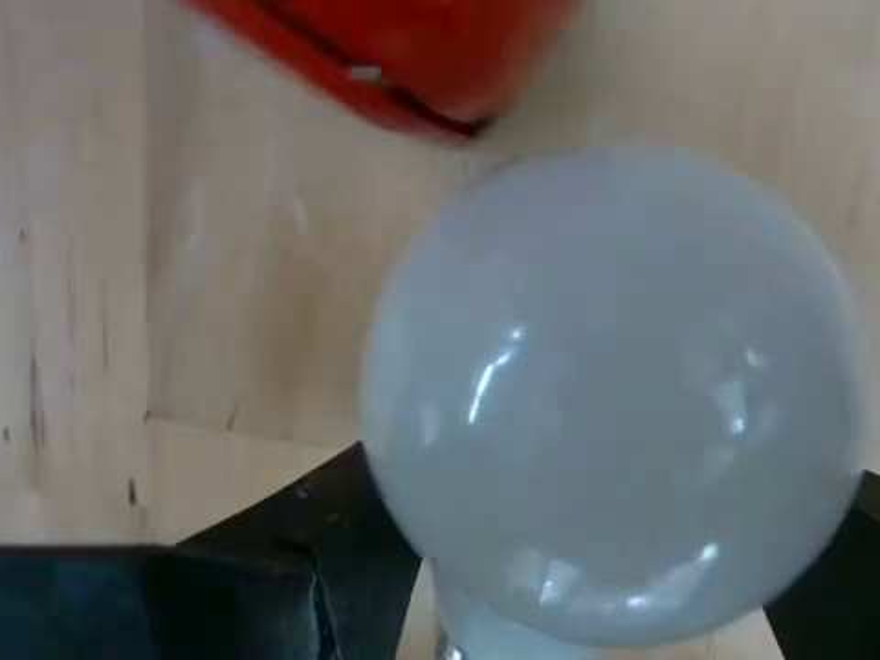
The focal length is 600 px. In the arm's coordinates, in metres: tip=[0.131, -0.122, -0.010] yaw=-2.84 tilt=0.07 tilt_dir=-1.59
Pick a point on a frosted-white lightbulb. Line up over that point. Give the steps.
Frosted-white lightbulb: pixel (618, 393)
Where the gripper would land: (559, 439)
Offset right in the picture ≈ 0.002 m
Offset up in the picture ≈ 0.023 m
Picture right, in the arm's axes = (cos(yaw), sin(yaw)) = (cos(-2.84), sin(-2.84)) = (-0.955, -0.297)
Picture up, in the arm's axes = (-sin(yaw), cos(yaw)) = (0.297, -0.955)
Move = offset right × picture right + offset up × picture up = 0.002 × (-0.955, -0.297) + 0.023 × (0.297, -0.955) = (0.005, -0.023) m
Target = tip + move = (0.131, -0.122) + (0.005, -0.023) = (0.136, -0.145) m
Distance to move = √(0.005² + (-0.023)²) = 0.024 m
Lined up before moving (within 0.02 m)? 0.024 ≥ 0.02, so no
